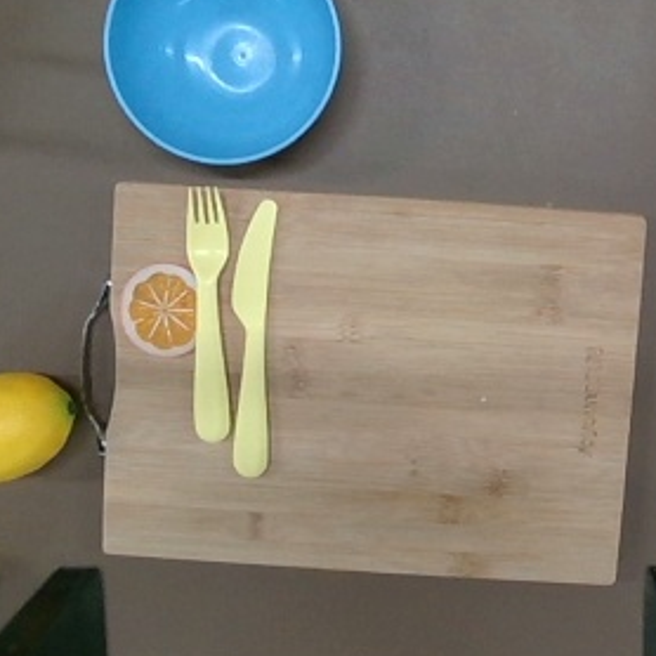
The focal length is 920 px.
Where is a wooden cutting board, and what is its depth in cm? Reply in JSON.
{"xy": [428, 399], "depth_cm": 57.4}
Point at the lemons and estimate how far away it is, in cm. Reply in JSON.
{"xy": [1, 428], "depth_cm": 53.0}
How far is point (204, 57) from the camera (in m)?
0.556
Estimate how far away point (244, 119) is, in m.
0.553
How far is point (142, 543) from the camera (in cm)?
57.7
